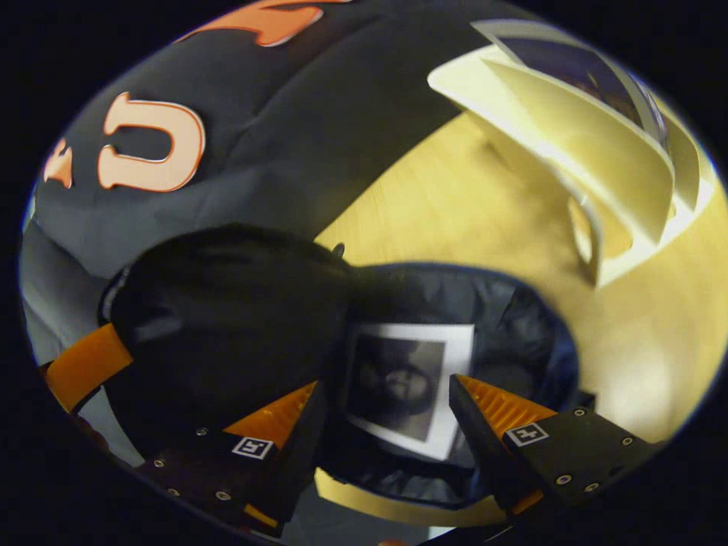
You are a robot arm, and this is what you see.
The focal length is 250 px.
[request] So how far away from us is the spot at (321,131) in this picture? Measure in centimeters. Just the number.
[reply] 36.5
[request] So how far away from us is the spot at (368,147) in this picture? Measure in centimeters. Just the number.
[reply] 41.8
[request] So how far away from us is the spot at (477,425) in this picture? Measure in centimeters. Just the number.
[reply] 7.7
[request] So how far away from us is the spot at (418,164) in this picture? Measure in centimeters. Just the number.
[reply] 40.8
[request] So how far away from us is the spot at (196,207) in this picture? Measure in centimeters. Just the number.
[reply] 43.7
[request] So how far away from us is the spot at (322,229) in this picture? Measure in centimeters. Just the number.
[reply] 62.6
